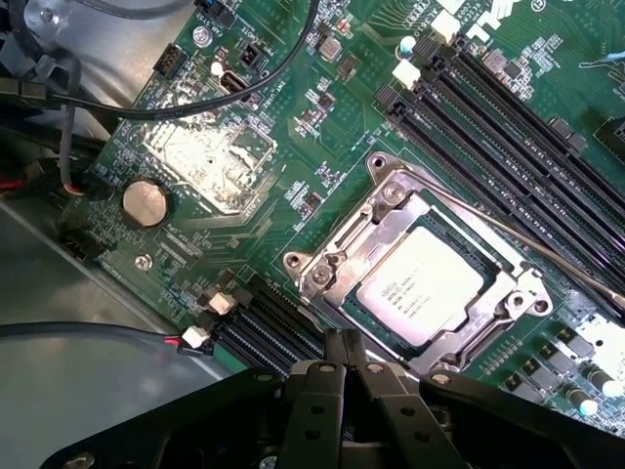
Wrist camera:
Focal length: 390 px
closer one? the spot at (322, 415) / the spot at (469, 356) the spot at (322, 415)
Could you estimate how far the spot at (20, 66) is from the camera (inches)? approx. 6.9 in
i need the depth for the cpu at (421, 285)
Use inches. approx. 6.3 in
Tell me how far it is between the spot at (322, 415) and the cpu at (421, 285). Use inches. approx. 3.6 in
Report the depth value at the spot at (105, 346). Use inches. approx. 6.7 in
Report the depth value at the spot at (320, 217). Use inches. approx. 6.6 in
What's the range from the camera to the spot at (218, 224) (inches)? approx. 6.8 in
